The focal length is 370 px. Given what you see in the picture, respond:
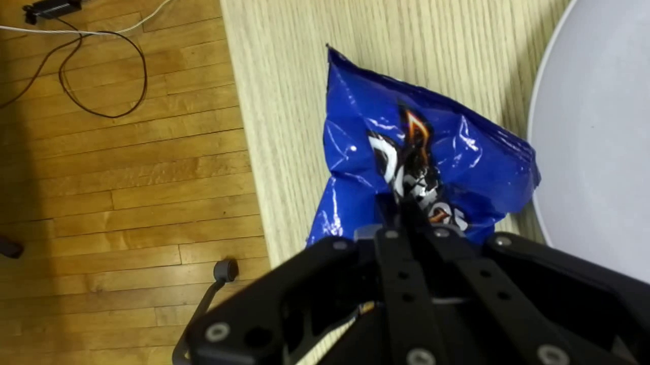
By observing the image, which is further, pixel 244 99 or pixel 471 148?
pixel 244 99

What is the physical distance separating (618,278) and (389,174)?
8.0 centimetres

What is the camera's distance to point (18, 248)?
3.508ft

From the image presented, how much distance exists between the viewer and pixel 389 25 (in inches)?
8.39

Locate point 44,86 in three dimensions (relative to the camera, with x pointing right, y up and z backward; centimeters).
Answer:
(-78.4, 26.7, -103.3)

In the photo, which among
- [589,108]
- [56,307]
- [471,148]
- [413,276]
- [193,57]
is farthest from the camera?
[56,307]

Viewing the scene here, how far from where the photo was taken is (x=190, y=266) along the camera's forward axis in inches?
39.63

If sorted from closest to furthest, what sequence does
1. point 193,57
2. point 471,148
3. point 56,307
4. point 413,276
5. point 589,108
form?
point 413,276, point 471,148, point 589,108, point 193,57, point 56,307

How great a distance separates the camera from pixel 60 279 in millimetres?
1077

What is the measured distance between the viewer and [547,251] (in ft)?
0.38

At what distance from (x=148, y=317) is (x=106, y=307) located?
0.13 meters

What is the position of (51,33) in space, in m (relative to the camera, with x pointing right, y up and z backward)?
(-0.754, 0.407, -1.017)

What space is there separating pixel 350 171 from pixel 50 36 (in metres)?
1.22

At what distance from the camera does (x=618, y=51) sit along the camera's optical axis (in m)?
0.19

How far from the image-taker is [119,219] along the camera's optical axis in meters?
1.03

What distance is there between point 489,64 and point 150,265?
1045 mm

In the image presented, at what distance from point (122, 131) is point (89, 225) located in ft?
0.94

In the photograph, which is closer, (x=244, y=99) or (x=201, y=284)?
(x=244, y=99)

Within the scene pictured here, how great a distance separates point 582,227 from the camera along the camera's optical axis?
0.20 m

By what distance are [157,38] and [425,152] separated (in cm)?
101.4

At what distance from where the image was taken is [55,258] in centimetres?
107.3

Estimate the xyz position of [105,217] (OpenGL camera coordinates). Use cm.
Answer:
(-61.8, -9.7, -103.5)

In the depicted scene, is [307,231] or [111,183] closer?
[307,231]
